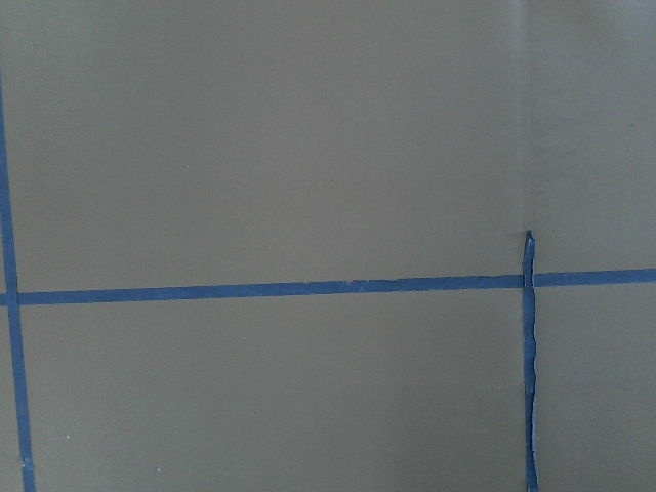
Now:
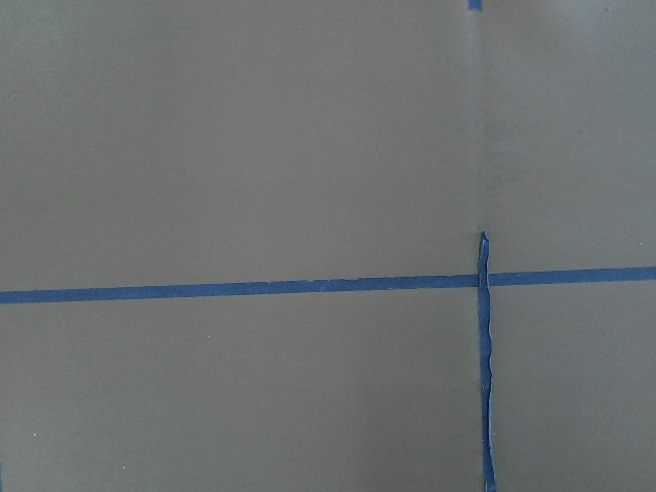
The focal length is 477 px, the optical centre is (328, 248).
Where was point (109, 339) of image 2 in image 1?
[142, 341]
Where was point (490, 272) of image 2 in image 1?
[536, 272]
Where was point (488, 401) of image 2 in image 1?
[532, 404]
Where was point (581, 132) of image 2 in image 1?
[633, 126]
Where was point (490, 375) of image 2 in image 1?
[534, 378]
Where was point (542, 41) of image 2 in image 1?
[593, 30]
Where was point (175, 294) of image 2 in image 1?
[210, 295]
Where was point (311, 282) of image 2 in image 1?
[349, 282]
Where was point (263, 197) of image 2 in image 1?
[300, 195]
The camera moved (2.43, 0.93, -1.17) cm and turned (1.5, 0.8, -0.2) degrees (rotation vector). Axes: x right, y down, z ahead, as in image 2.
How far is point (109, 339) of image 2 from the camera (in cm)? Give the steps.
In image 1: (142, 341)
Lens distortion: small
With the camera's turn undone = (142, 341) rotated by (-1.5, -0.8, 0.2) degrees = (133, 354)
Shift in x = 133 - 109 = 24 px
Pixels from centre = 133 - 328 = -195 px
Depth = (focal length * move right - pixels from centre * move ahead) / shift = (477 * 2.43 - (-195) * (-1.17)) / 24 = (1159.11 - 228.15) / 24 = 930.96 / 24 = 38.8 cm
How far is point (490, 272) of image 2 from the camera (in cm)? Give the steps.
In image 1: (536, 272)
Lens distortion: small
With the camera's turn undone = (536, 272) rotated by (-1.5, -0.8, 0.2) degrees = (528, 285)
Shift in x = 528 - 490 = 38 px
Pixels from centre = 528 - 328 = 200 px
Depth = (focal length * move right - pixels from centre * move ahead) / shift = (477 * 2.43 - 200 * (-1.17)) / 38 = (1159.11 - (-234)) / 38 = 1393.11 / 38 = 36.7 cm
